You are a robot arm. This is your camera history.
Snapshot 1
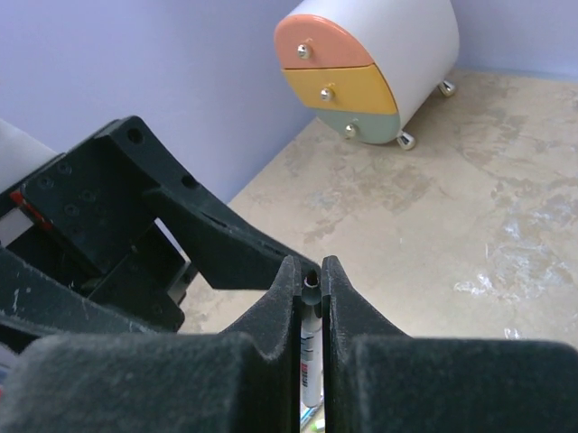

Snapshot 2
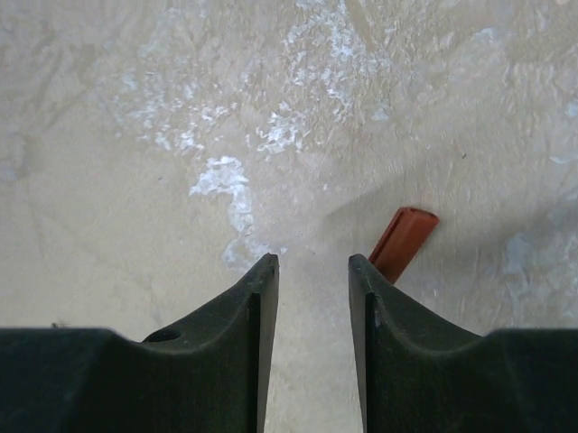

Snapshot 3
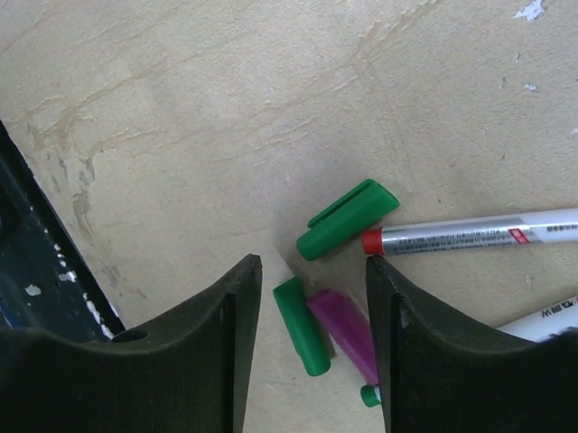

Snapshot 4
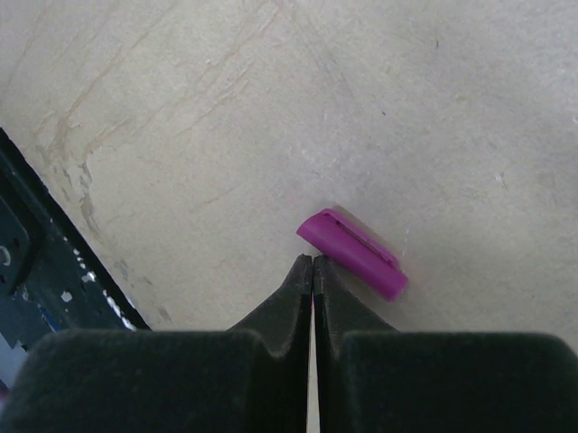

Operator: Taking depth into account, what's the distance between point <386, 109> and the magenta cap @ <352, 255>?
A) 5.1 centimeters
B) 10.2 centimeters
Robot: A) 5.1 centimeters
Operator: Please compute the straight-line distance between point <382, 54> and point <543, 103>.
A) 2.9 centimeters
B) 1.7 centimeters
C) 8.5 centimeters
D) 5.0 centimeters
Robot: D) 5.0 centimeters
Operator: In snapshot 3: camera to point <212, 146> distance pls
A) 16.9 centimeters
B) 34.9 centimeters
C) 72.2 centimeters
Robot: A) 16.9 centimeters
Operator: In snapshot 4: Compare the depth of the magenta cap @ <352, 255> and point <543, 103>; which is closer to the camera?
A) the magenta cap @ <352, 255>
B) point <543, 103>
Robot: B) point <543, 103>
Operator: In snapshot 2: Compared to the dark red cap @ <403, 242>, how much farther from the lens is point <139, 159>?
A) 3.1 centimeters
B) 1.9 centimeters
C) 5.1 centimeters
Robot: C) 5.1 centimeters
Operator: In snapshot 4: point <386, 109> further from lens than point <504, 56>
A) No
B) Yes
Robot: B) Yes
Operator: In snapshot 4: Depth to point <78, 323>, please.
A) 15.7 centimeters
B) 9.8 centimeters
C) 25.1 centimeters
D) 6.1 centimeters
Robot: C) 25.1 centimeters
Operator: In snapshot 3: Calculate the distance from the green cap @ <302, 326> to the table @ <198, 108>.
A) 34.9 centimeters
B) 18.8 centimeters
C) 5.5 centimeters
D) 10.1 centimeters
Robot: D) 10.1 centimeters
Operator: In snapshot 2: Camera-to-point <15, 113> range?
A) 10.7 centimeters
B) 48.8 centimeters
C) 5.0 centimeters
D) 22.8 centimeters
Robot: D) 22.8 centimeters
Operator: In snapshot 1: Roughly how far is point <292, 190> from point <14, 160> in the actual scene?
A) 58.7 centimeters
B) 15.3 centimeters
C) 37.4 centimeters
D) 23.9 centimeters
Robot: A) 58.7 centimeters
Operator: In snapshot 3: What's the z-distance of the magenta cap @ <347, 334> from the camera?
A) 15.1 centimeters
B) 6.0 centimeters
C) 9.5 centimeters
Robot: A) 15.1 centimeters
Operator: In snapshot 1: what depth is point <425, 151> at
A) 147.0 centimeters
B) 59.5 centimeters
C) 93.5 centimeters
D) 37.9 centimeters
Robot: B) 59.5 centimeters
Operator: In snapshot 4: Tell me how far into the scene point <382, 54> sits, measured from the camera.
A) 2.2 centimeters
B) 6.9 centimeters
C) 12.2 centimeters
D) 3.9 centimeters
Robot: C) 12.2 centimeters
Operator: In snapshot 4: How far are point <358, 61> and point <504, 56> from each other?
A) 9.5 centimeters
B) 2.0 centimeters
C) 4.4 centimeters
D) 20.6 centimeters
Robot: C) 4.4 centimeters
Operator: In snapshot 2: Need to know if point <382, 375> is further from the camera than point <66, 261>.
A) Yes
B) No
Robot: B) No
